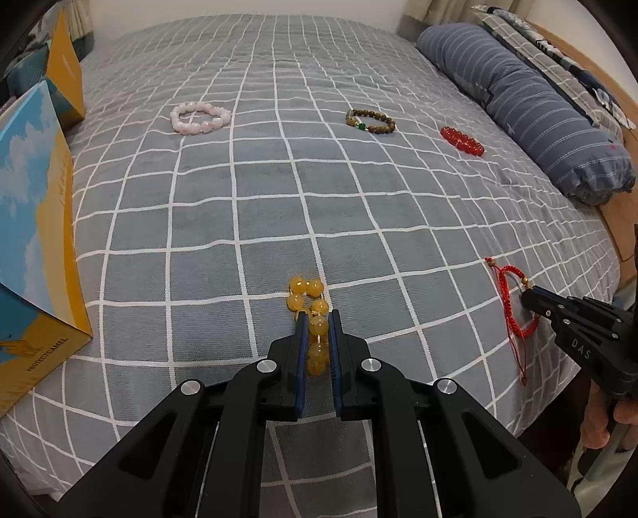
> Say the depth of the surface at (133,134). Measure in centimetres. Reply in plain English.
Looking through the camera, the surface at (133,134) is about 18.4 centimetres away.
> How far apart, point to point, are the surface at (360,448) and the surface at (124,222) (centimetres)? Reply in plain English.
Between the surface at (360,448) and the surface at (124,222), the distance is 21.2 centimetres.
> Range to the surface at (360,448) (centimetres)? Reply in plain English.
The distance from the camera to the surface at (360,448) is 10.3 centimetres.
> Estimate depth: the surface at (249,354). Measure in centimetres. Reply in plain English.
The depth of the surface at (249,354) is 12.2 centimetres.
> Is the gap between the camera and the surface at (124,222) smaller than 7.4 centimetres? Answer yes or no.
No
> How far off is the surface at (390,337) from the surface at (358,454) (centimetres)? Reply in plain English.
The actual distance between the surface at (358,454) and the surface at (390,337) is close to 7.2 centimetres.
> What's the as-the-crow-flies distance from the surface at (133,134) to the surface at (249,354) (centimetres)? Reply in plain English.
The surface at (133,134) and the surface at (249,354) are 25.8 centimetres apart.
